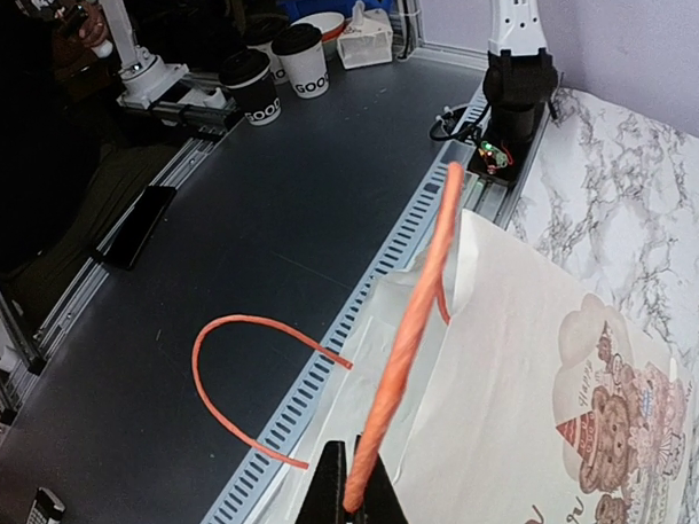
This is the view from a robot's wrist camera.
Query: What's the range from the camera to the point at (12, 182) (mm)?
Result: Around 532 millimeters.
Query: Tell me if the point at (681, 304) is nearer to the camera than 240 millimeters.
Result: No.
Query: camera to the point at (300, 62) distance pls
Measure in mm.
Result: It's roughly 596 millimeters from the lens.
